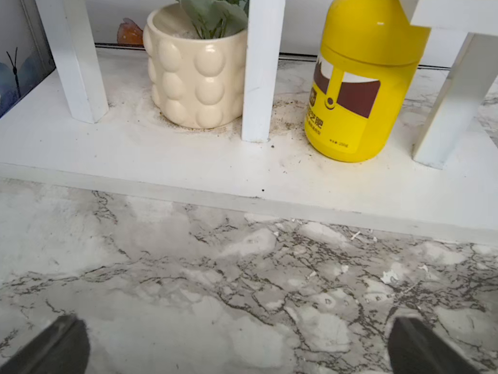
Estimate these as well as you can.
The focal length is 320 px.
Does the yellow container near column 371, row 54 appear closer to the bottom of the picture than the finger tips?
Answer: No.
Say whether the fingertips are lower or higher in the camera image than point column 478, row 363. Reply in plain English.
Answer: The fingertips are higher in the camera image.
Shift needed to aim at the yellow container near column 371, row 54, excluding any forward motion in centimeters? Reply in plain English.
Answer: 9.1 centimeters right and 4.3 centimeters up should do it.
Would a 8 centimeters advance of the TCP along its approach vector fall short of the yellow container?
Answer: yes
